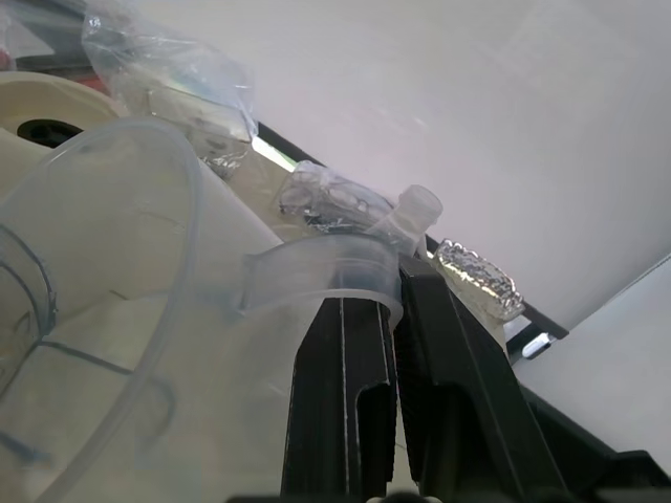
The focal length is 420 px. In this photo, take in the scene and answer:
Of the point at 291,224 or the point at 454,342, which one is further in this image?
the point at 291,224

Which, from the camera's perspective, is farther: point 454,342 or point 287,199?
point 287,199

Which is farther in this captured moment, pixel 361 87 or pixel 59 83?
pixel 361 87

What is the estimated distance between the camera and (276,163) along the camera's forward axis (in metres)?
0.706

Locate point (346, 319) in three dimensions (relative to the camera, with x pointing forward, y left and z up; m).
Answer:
(0.069, -0.003, -0.011)

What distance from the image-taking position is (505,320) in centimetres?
64.8

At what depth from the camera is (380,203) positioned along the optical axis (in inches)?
26.27

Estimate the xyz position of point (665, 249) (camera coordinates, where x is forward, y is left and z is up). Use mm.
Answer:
(772, -639, 3)

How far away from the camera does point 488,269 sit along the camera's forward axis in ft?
2.231

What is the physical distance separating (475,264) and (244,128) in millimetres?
429

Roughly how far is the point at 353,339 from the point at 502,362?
0.078ft

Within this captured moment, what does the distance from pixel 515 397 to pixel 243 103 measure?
0.684 meters

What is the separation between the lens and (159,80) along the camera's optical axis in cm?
59.3

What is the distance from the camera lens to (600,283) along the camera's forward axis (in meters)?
0.832

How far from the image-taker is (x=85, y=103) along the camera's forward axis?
328 millimetres

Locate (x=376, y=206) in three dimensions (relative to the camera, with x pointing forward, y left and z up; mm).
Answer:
(658, -75, 71)

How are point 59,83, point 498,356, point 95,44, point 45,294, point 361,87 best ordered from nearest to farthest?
point 498,356, point 45,294, point 59,83, point 95,44, point 361,87

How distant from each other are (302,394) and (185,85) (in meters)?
0.655

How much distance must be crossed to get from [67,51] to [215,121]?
0.201m

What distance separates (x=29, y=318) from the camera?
15.6 centimetres

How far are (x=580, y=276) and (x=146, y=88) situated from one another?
0.864m

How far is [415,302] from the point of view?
7.2cm

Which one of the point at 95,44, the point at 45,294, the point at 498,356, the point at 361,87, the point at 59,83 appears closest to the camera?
the point at 498,356
